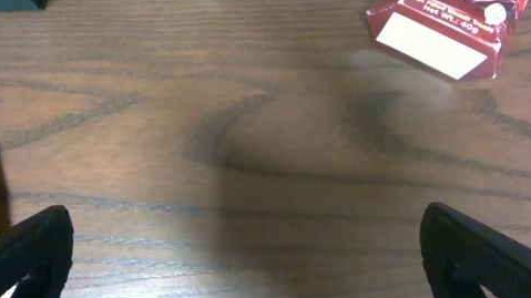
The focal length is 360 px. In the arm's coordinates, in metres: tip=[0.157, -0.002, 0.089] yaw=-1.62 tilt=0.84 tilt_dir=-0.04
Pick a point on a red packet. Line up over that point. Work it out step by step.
Red packet: pixel (447, 9)
Spot straight below the gripper: (243, 245)
Offset right in the image ≈ 0.110 m
Offset up in the image ≈ 0.119 m
Image right, in the arm's axes = (cos(yaw), sin(yaw)) = (cos(-1.62), sin(-1.62)) = (-0.049, -0.999)
Image up, in the arm's axes = (-sin(yaw), cos(yaw)) = (0.999, -0.049)
Move = offset right · image right + offset up · image up = 0.110 · (-0.049, -0.999) + 0.119 · (0.999, -0.049) = (0.113, -0.116) m
Target = tip + move = (0.157, -0.002) + (0.113, -0.116) = (0.270, -0.118) m
Length of the move = √(0.113² + (-0.116)²) = 0.162 m
Lined up to begin with (within 0.02 m)? 0.162 ≥ 0.02, so no
